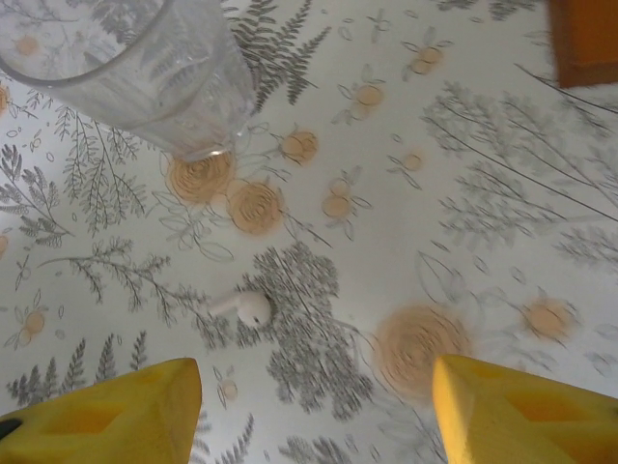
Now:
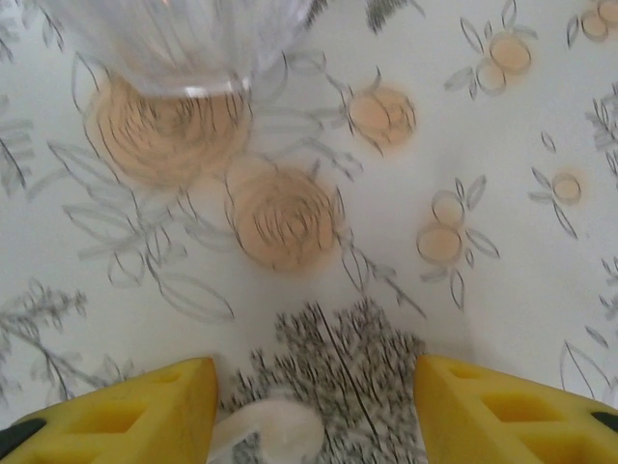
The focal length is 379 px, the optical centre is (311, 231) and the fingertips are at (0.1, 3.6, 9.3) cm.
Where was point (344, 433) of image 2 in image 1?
[291, 312]
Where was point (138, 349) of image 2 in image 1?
[192, 279]
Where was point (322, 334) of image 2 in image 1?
[276, 262]
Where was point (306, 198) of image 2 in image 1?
[264, 195]
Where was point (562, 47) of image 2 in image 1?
[401, 84]
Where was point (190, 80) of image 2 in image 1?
[204, 150]
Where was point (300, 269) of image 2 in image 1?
[264, 231]
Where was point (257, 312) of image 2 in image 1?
[244, 255]
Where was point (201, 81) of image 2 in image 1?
[208, 150]
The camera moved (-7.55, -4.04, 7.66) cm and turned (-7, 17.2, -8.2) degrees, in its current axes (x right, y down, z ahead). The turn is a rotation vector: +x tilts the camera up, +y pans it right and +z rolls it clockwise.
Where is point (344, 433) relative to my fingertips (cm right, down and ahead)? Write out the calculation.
Match in image 1: (291, 312)
Lens distortion: small
Corrected for the turn = (291, 312) rotated by (7, -17.2, 8.2) degrees = (164, 256)
Disparity in x = 164 - 344 = -180 px
Pixels from centre = 164 - 311 = -147 px
Depth = (focal length * move right - pixels from centre * move ahead) / disparity = (379 * (-7.55) - (-147) * 7.66) / (-180) = (-2861.45 - (-1126.02)) / (-180) = -1735.43 / (-180) = 9.6 cm
Right of the camera = (x - centre x) * depth / focal length = (344 - 311) * 9.6 / 379 = 0.8 cm
Down from the camera = (y - centre y) * depth / focal length = (433 - 231) * 9.6 / 379 = 5.1 cm
Offset = (right, down, depth) - fingertips = (0.8, 5.1, 9.6) - (0.1, 3.6, 9.3) = (0.7, 1.5, 0.3) cm
Would closing now pinch that exact spot? maybe
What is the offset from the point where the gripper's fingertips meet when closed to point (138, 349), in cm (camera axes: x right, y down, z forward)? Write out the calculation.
Match in image 1: (192, 279)
Lens distortion: small
Corrected for the turn = (192, 279) rotated by (7, -17.2, 8.2) degrees = (47, 207)
Disparity in y = 207 - 349 = -142 px
Pixels from centre = 207 - 231 = -24 px
Depth = (focal length * move down - pixels from centre * move ahead) / disparity = (379 * (-4.04) - (-24) * 7.66) / (-142) = (-1531.16 - (-183.84)) / (-142) = -1347.32 / (-142) = 9.5 cm
Right of the camera = (x - centre x) * depth / focal length = (138 - 311) * 9.5 / 379 = -4.3 cm
Down from the camera = (y - centre y) * depth / focal length = (349 - 231) * 9.5 / 379 = 3.0 cm
Offset = (right, down, depth) - fingertips = (-4.3, 3.0, 9.5) - (0.1, 3.6, 9.3) = (-4.4, -0.6, 0.2) cm
Would closing now pinch that exact spot? maybe
